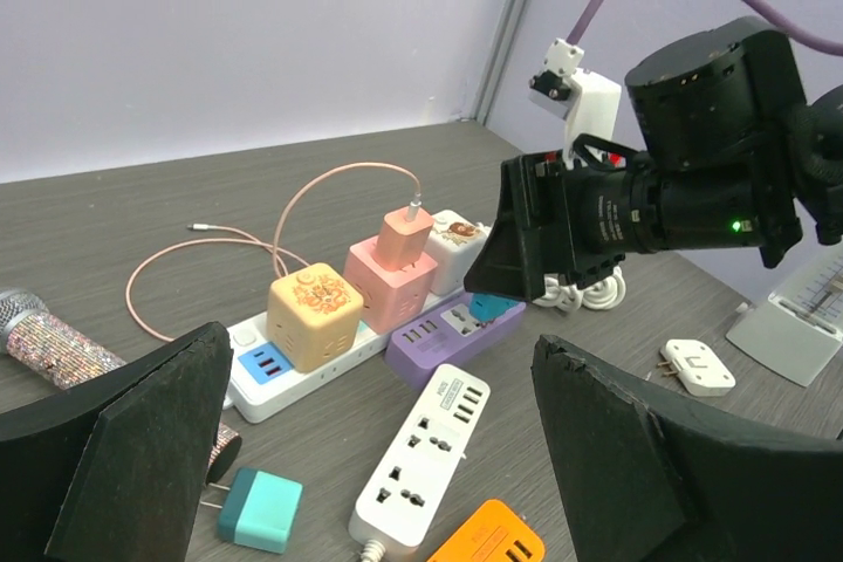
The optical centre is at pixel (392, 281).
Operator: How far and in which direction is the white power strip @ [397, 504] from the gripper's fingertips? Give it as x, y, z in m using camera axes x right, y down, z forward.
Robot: (0.006, 0.127, 0.182)
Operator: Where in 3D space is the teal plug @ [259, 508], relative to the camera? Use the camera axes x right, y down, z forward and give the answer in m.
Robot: (-0.083, 0.142, 0.315)
